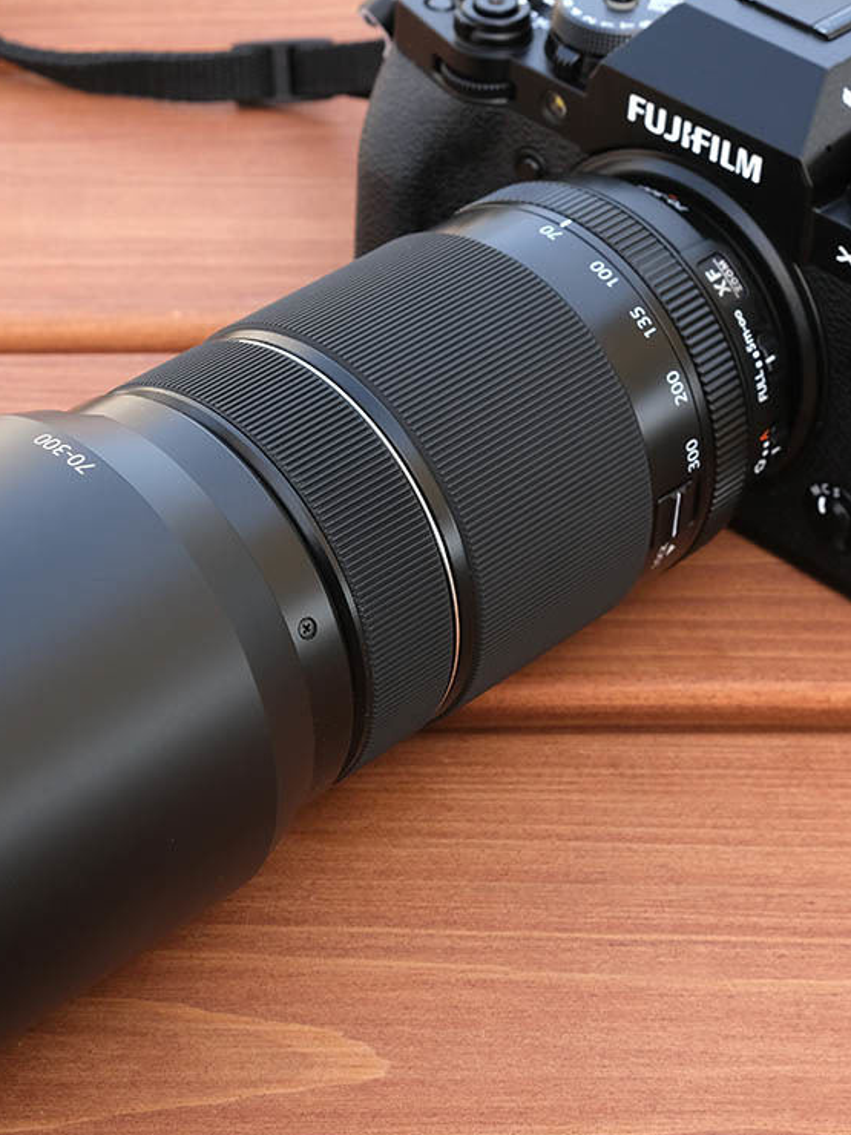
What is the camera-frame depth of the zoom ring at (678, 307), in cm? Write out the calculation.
Opposite edges: (508, 189), (723, 524)
True size across the line of sight ≈ 7.1 cm
Size in the image = √((723 − 508)² + (524 − 189)²) = 398 px
Focal length ≈ 2550 px
Distance = focal length × true size ÷ size in the image = 2550 × 7.1 ÷ 398 = 45.5 cm
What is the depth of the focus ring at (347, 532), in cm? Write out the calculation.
Opposite edges: (216, 338), (438, 714)
True size across the line of sight ≈ 7.0 cm
Size in the image = √((438 − 216)² + (714 − 338)²) = 437 px
Distance = focal length × true size ÷ size in the image = 2550 × 7.0 ÷ 437 = 40.8 cm
